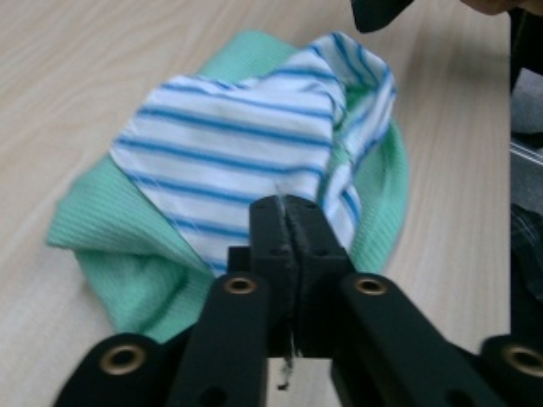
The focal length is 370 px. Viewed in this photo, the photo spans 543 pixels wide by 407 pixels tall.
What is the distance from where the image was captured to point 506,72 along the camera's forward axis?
307 mm

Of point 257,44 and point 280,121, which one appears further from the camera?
point 257,44

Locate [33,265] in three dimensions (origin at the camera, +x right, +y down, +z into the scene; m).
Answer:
(-0.102, 0.026, 0.150)

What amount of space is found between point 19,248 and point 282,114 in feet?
0.413

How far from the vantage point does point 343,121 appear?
0.162 metres

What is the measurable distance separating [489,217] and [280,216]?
0.587 feet

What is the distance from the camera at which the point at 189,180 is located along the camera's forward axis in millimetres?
131

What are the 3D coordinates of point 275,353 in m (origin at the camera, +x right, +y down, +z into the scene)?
(0.001, 0.031, 0.076)

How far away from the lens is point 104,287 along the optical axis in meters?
0.146

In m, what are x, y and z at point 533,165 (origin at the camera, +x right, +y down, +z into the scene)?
(0.877, -0.128, 1.282)

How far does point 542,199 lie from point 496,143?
1165 mm

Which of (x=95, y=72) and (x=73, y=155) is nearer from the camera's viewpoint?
(x=73, y=155)

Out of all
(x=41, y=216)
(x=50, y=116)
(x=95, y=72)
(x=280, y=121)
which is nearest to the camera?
(x=280, y=121)

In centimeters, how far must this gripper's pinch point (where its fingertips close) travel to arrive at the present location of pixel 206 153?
4.2

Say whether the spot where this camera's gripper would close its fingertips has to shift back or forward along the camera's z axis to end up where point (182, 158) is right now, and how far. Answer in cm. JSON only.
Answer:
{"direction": "forward", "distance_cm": 1.9}

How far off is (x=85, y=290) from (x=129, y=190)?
5.6 centimetres

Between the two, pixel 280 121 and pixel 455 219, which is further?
pixel 455 219

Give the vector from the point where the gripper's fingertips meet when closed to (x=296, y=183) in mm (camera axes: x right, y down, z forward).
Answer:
(6, -14, 15)

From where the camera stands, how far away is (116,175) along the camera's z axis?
127mm

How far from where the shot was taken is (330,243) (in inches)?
3.17

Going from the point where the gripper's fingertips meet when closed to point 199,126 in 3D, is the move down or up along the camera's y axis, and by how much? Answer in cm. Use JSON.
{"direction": "up", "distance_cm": 3.6}

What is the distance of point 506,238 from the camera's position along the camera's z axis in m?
0.217

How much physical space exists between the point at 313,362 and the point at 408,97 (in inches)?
7.60

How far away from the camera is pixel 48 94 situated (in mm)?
197

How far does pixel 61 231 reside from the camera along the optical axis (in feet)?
0.426

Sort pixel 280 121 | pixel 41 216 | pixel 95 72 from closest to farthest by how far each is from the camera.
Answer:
pixel 280 121
pixel 41 216
pixel 95 72

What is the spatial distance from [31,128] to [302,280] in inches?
7.05
